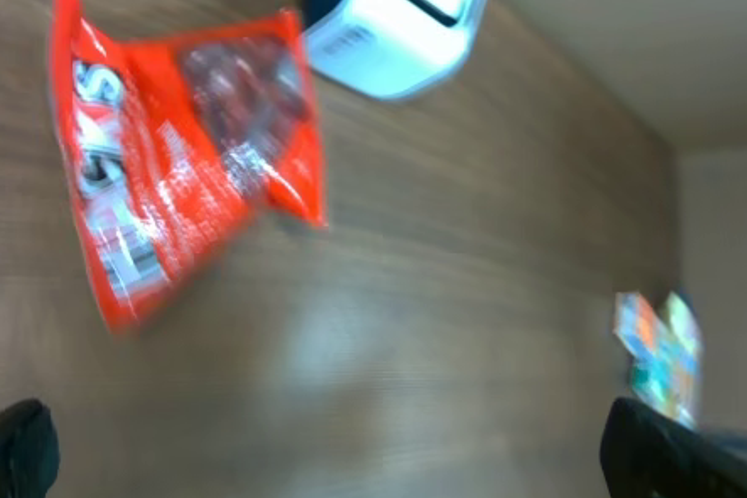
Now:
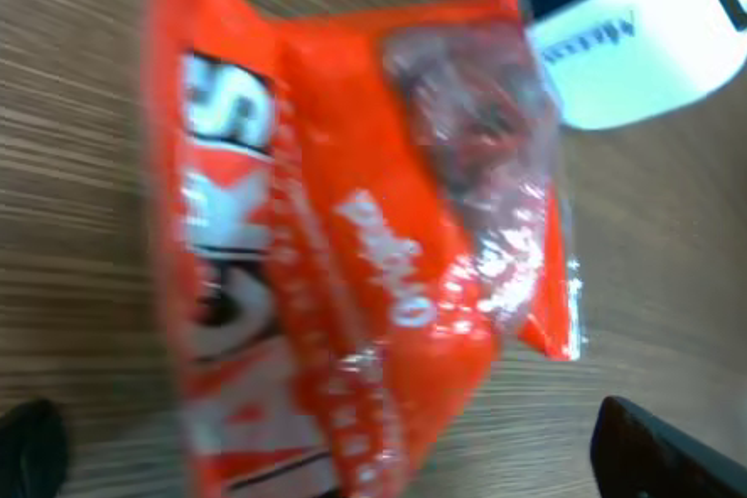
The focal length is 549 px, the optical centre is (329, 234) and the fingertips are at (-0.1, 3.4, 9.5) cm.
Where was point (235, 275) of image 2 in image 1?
[105, 160]
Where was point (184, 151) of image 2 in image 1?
[74, 103]
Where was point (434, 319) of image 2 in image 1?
[199, 179]
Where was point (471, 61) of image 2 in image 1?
[239, 59]
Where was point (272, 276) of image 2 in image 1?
[124, 161]
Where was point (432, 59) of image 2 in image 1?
[209, 59]
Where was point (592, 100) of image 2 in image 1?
[373, 77]
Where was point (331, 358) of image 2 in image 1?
[148, 195]
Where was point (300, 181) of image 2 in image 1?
[140, 121]
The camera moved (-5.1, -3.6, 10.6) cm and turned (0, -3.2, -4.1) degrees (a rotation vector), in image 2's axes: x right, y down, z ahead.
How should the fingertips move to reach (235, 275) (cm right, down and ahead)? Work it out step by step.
Match in image 1: (105, 160)
Lens distortion: small
Without the rotation = (105, 160) rotated by (0, 3.2, 4.1) degrees = (146, 147)
Shift in y = 147 - 275 = -128 px
Pixels from centre = 147 - 234 = -87 px
Depth = (focal length * move down - pixels from centre * move ahead) / shift = (549 * (-3.6) - (-87) * 10.6) / (-128) = (-1976.4 - (-922.2)) / (-128) = -1054.2 / (-128) = 8.2 cm
Right of the camera = (x - centre x) * depth / focal length = (235 - 329) * 8.2 / 549 = -1.4 cm
Down from the camera = (y - centre y) * depth / focal length = (275 - 234) * 8.2 / 549 = 0.6 cm
Offset = (right, down, depth) - fingertips = (-1.4, 0.6, 8.2) - (-0.1, 3.4, 9.5) = (-1.3, -2.8, -1.3) cm
Between the fingers? no
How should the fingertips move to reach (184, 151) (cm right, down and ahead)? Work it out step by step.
Match in image 1: (74, 103)
Lens distortion: too large to triangulate
Depth: about 8.6 cm
Right of the camera = (x - centre x) * depth / focal length = (184 - 329) * 8.6 / 549 = -2.3 cm
Down from the camera = (y - centre y) * depth / focal length = (151 - 234) * 8.6 / 549 = -1.3 cm
Offset = (right, down, depth) - fingertips = (-2.3, -1.3, 8.6) - (-0.1, 3.4, 9.5) = (-2.2, -4.7, -0.9) cm
Between the fingers? no
